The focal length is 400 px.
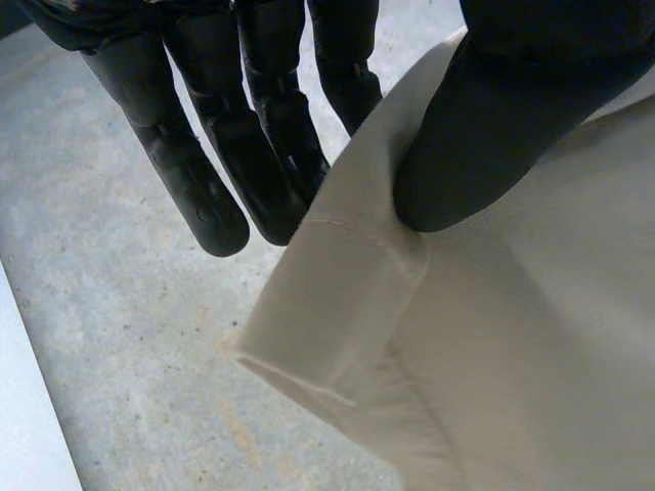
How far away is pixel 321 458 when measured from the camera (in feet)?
1.77

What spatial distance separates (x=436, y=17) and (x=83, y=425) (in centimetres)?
96.4

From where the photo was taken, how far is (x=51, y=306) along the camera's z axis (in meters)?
0.72

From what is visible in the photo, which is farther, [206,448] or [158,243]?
[158,243]

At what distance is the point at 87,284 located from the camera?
0.72 m

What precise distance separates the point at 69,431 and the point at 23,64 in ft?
2.86

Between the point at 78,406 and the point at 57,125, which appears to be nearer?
the point at 78,406

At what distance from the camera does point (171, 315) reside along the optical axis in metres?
0.67

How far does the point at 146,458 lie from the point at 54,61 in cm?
92.4

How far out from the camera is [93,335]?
680mm

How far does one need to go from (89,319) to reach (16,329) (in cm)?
12.8

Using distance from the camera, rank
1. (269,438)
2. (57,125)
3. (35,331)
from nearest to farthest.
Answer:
1. (269,438)
2. (35,331)
3. (57,125)

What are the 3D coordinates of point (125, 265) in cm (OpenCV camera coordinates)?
(-36.7, 3.0, 72.2)

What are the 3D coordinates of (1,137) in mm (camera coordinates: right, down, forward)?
(-732, -250, 891)

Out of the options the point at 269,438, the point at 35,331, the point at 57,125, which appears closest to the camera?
the point at 269,438

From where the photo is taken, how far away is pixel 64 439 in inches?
24.48

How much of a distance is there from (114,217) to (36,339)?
250 mm

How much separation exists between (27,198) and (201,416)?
605mm

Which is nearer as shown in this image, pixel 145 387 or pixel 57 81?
pixel 145 387

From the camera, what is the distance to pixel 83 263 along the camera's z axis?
74.0 cm

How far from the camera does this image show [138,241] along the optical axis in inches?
28.97

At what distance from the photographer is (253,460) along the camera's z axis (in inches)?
21.63

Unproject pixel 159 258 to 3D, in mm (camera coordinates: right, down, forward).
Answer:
(-302, 17, 715)
